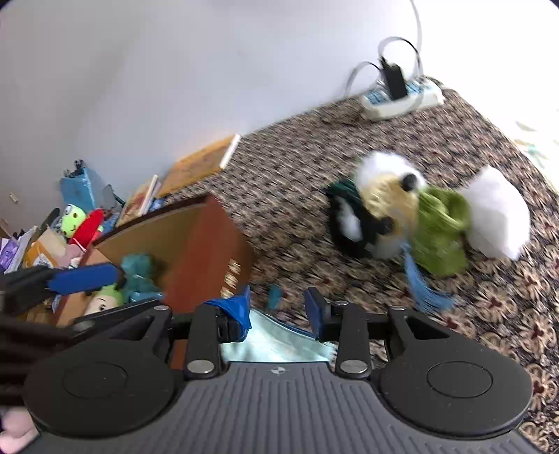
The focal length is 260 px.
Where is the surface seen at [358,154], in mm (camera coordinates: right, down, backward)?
(130, -120, -406)

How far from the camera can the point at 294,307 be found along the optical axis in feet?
0.878

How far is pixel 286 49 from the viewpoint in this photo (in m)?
0.537

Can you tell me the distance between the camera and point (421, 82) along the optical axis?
0.423 metres

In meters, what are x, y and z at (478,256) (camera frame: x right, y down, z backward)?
(0.194, 0.029, -0.200)

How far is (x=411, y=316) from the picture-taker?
0.256 feet

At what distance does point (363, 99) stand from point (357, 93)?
0.469ft

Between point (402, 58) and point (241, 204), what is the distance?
21.41 inches

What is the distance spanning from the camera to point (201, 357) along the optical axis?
59mm

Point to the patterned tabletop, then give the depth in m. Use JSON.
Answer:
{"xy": [296, 181], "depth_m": 0.434}

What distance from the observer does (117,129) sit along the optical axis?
2.365ft

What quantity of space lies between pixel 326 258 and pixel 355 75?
0.522 m

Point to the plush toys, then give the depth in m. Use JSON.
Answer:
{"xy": [429, 217], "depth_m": 0.195}

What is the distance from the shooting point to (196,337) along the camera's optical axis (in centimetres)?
6.8

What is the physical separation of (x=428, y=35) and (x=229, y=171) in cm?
62.3

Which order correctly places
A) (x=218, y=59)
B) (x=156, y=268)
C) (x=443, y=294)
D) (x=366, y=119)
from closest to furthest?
(x=443, y=294), (x=156, y=268), (x=366, y=119), (x=218, y=59)

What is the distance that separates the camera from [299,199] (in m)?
0.397

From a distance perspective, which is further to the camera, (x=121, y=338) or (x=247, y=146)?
(x=247, y=146)

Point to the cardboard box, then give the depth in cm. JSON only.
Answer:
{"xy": [209, 244], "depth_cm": 26.3}

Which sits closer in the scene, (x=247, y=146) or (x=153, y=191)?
(x=247, y=146)

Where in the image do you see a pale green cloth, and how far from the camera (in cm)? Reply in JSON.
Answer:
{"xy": [276, 345], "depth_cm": 23.0}
